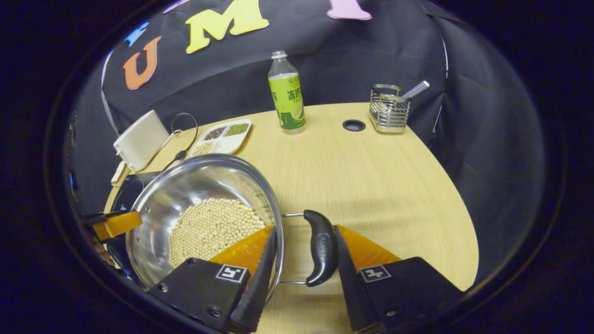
viewer distance to the surface at 304,70: 18.9 in
the surface at 363,204 camera distance: 7.9 in
the surface at 332,155 z-depth: 11.3 in
camera-to-surface at 169,154 distance: 15.7 in
